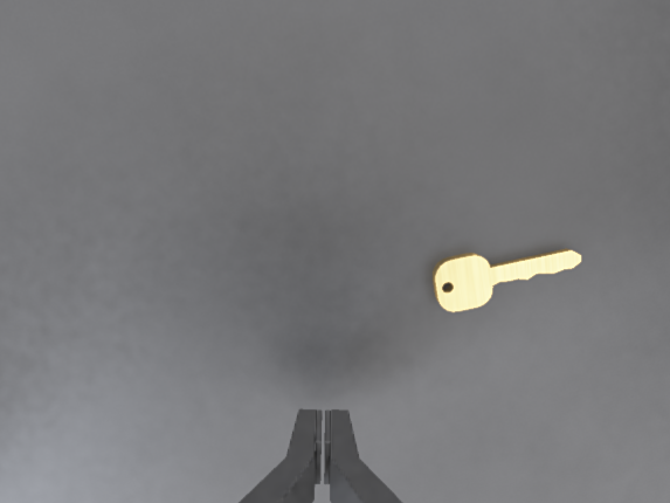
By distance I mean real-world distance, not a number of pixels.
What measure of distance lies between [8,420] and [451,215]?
0.580 ft

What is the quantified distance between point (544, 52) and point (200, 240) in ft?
0.399

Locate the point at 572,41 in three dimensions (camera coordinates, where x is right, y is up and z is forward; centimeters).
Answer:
(7.1, 6.3, 11.7)

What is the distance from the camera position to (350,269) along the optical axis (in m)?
0.132

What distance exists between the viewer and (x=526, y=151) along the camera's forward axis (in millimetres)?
125

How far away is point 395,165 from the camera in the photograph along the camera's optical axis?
0.124 metres

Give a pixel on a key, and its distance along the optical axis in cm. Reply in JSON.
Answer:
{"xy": [482, 276], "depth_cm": 13.1}

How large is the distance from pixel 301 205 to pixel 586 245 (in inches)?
3.87

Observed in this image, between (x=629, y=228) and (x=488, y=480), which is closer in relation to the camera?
(x=629, y=228)

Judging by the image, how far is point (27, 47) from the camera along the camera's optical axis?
110 mm

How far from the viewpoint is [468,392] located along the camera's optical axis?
147 mm

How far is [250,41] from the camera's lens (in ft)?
0.371

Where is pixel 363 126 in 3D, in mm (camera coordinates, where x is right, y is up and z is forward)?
(9, 39, 121)

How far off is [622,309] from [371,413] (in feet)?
0.324

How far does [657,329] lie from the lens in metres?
0.144

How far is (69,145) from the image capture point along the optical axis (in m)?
0.118

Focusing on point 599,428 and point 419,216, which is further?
point 599,428
